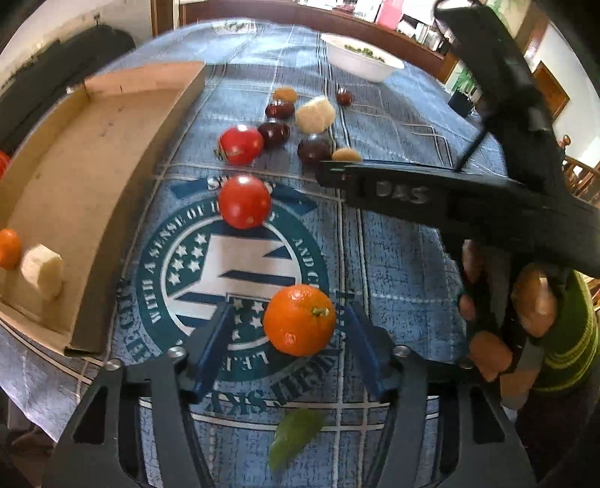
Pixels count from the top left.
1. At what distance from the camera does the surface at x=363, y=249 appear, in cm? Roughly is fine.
About 15 cm.
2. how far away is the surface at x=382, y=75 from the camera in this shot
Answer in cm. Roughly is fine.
About 28 cm.
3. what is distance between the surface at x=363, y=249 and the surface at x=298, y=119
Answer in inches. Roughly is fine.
About 5 in.
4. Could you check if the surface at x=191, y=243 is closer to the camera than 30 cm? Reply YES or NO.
YES.
